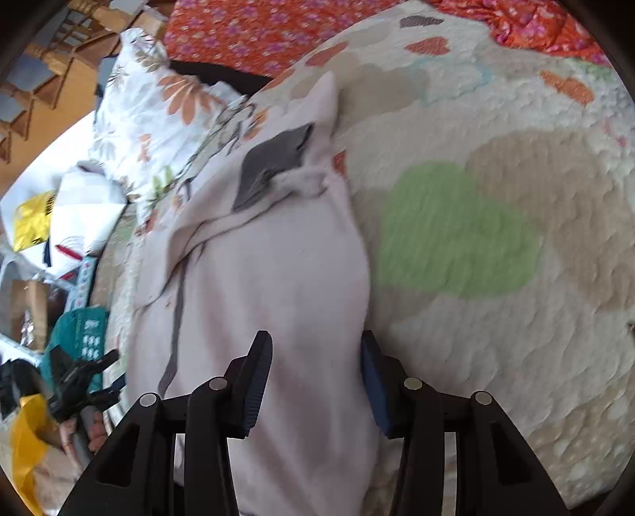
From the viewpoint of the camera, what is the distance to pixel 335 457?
9.9 cm

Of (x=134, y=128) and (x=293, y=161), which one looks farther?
(x=134, y=128)

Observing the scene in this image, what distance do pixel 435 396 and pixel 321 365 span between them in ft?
0.226

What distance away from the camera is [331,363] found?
0.122 metres

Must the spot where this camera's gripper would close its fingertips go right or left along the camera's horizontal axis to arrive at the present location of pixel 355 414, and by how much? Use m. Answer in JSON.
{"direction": "right", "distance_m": 0.019}

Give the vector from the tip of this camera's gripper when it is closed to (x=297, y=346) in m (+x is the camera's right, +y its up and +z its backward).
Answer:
(-0.010, -0.006, -0.007)

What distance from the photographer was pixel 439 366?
0.307 feet

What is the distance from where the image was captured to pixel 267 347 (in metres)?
0.110

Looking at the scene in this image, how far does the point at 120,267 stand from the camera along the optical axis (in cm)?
61.8

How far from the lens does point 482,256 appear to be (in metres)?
0.098

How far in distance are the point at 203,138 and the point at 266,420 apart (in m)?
0.534

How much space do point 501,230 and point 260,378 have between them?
0.133 meters

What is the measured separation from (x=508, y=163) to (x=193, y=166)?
53.8 cm

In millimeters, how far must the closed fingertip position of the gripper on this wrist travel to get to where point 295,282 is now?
43

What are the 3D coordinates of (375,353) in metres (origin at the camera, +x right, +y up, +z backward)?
(0.026, -0.034, -0.097)

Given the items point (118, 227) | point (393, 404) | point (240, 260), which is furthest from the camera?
point (118, 227)

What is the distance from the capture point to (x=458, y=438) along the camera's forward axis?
0.058 meters

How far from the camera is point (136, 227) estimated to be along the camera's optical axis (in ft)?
2.061

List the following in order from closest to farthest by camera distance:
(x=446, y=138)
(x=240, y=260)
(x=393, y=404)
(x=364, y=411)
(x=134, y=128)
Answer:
1. (x=393, y=404)
2. (x=364, y=411)
3. (x=446, y=138)
4. (x=240, y=260)
5. (x=134, y=128)

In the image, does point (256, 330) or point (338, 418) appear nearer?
point (338, 418)

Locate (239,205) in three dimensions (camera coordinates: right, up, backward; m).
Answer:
(-0.067, 0.060, -0.204)

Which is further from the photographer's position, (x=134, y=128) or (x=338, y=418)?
(x=134, y=128)

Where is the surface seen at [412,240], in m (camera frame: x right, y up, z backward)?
(0.053, 0.018, -0.124)

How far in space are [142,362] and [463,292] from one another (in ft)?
1.279

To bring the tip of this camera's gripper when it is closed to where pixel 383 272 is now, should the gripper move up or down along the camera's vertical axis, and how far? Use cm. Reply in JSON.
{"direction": "up", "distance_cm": 3.7}

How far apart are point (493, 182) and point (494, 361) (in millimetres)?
96

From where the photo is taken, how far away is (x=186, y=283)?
0.809 feet
